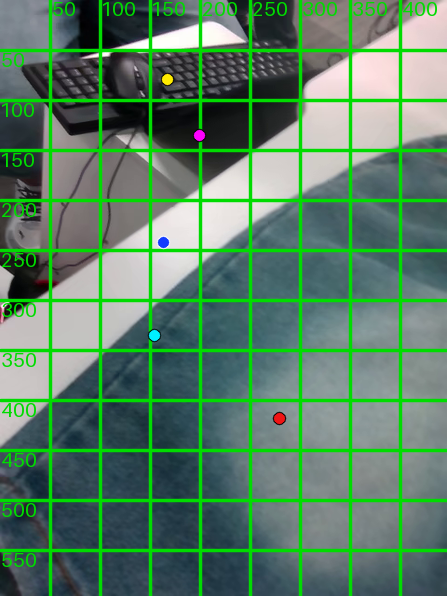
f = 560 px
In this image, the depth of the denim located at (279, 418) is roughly 25 cm.
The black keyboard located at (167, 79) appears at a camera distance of 78 cm.
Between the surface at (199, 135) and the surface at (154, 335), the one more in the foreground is the surface at (154, 335).
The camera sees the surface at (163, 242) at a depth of 31 cm.
